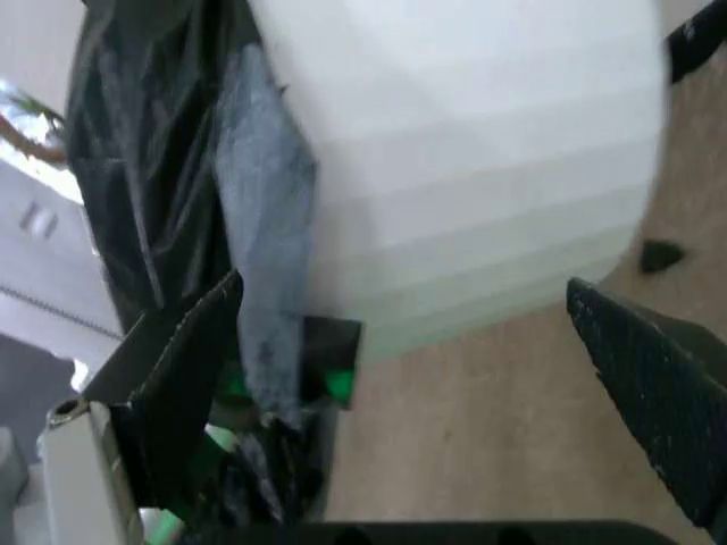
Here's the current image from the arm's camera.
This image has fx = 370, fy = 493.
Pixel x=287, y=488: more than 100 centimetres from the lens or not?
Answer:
no
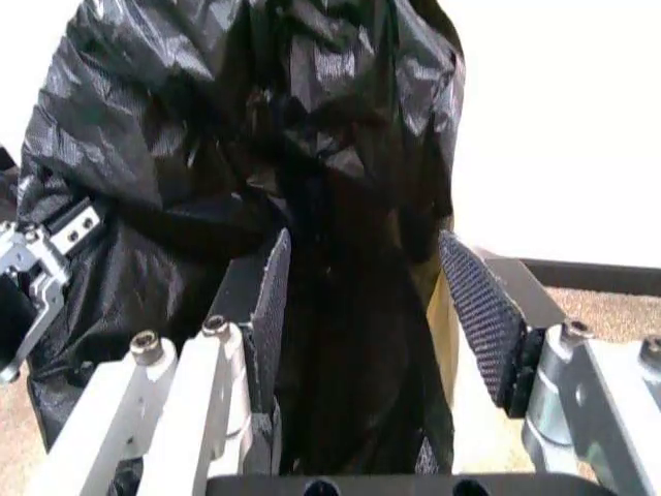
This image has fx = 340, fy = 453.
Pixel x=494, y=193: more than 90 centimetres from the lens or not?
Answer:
no
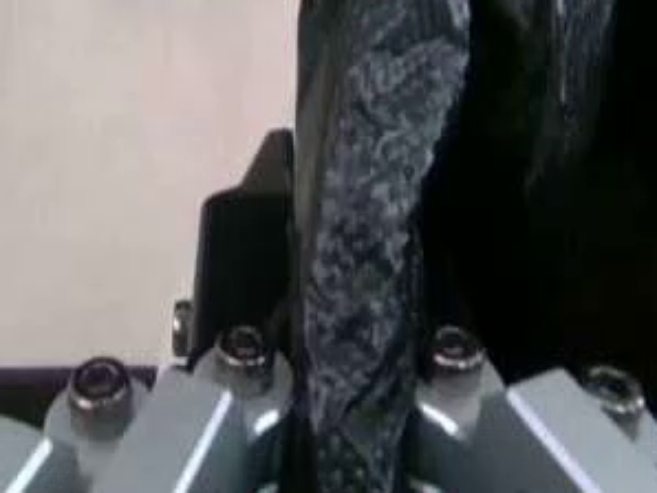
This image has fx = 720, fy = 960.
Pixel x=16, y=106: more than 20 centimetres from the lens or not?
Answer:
yes
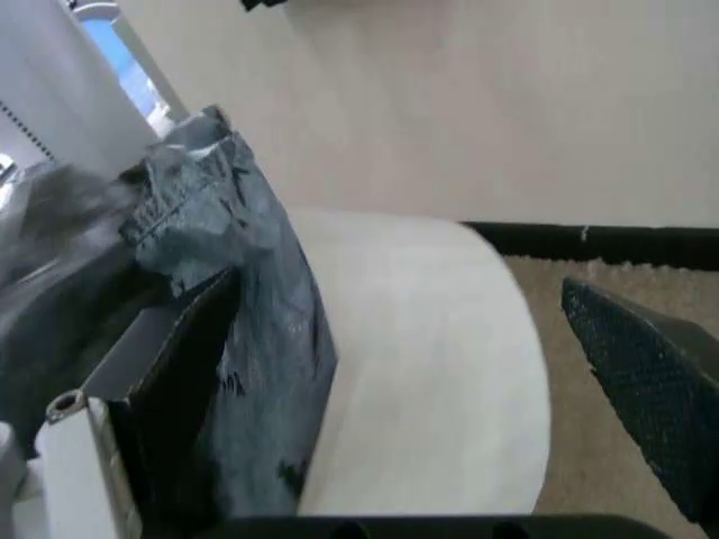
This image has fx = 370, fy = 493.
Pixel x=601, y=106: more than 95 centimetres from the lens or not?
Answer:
no
